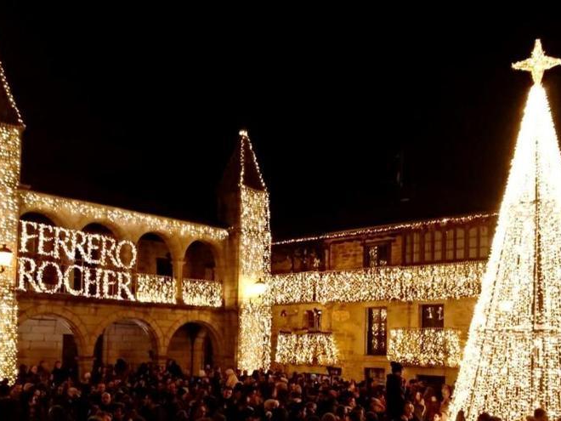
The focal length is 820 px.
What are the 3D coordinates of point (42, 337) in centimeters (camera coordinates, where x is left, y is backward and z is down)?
(798, -2730, 425)

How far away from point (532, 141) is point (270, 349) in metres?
17.9

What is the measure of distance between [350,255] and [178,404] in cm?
1932

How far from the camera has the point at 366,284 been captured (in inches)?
1168

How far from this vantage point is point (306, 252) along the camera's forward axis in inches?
1286

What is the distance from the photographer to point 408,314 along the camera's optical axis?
29.0m

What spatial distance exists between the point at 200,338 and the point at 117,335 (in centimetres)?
365

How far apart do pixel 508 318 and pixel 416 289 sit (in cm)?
1384

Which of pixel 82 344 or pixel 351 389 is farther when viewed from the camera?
pixel 82 344

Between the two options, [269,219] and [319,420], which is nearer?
[319,420]

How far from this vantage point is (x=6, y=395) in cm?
1305

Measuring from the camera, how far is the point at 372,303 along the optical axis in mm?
30260

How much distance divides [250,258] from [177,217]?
127 inches

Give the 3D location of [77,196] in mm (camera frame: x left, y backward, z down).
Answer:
(5997, -24058, -402)

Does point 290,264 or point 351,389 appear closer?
point 351,389

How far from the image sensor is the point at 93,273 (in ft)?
86.4

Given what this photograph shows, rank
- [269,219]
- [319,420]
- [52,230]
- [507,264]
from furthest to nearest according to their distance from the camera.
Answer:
[269,219] → [52,230] → [507,264] → [319,420]

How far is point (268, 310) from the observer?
95.1 ft

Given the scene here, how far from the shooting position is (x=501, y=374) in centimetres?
1552

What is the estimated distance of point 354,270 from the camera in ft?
98.7

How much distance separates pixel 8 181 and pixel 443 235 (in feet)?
46.7

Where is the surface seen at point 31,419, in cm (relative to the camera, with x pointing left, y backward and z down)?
(405, -1319, 339)

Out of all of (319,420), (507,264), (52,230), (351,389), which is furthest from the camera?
(52,230)
